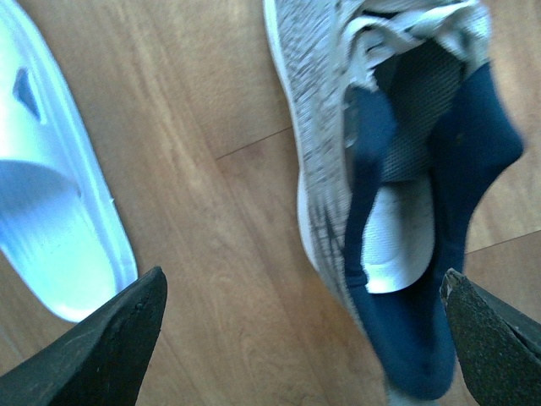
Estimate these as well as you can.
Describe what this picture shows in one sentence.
A light blue slip-on sandal and a grey lace-up shoe with a dark blue lining lie on a wood-look floor, with two dark gripper fingers at the lower edges of the view.
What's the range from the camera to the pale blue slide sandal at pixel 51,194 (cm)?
22.7
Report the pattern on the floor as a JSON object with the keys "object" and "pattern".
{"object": "floor", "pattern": "wood grain"}
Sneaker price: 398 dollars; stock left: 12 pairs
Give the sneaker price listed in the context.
The listed sneaker price is 398 dollars.
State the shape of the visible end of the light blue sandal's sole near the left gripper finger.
Rounded
